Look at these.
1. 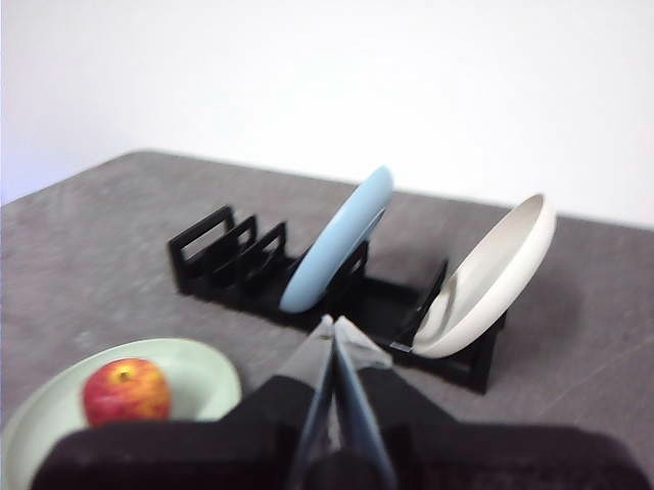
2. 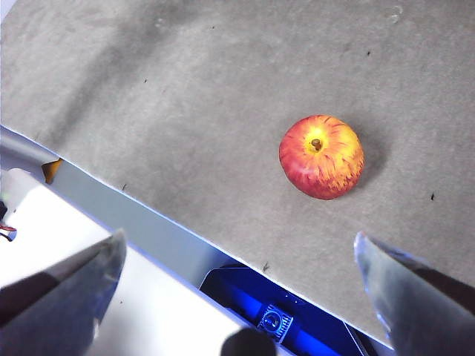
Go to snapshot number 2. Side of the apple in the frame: right.
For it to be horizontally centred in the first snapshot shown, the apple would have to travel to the right.
